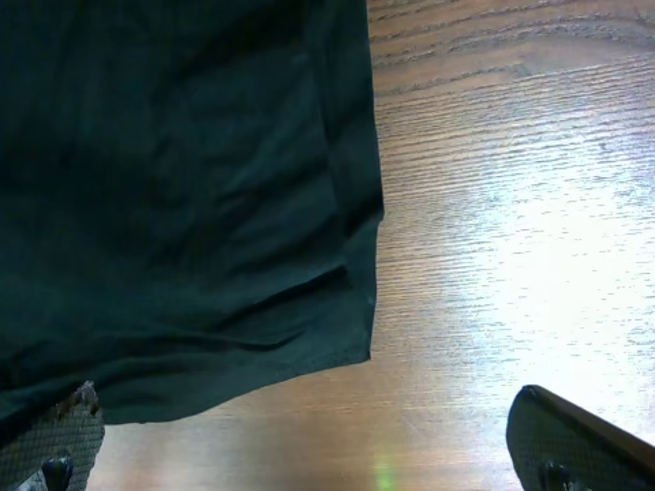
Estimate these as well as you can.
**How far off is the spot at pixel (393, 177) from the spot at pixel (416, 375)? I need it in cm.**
12.0 centimeters

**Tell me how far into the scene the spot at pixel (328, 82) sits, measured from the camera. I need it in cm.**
16.0 centimeters

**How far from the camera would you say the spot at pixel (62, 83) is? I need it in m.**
0.162 meters

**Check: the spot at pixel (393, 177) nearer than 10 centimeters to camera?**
nope

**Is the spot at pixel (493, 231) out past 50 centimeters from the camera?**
nope

